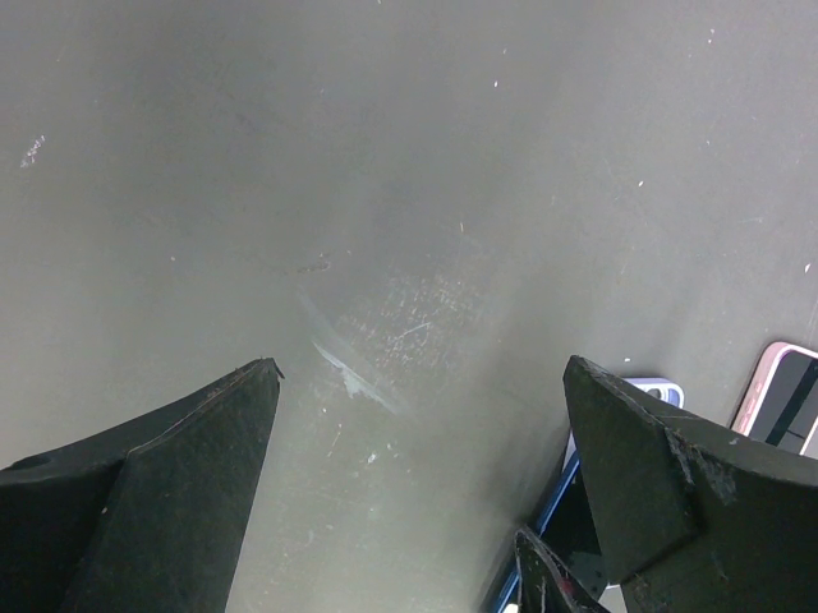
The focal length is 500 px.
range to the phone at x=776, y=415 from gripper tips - 34.0cm
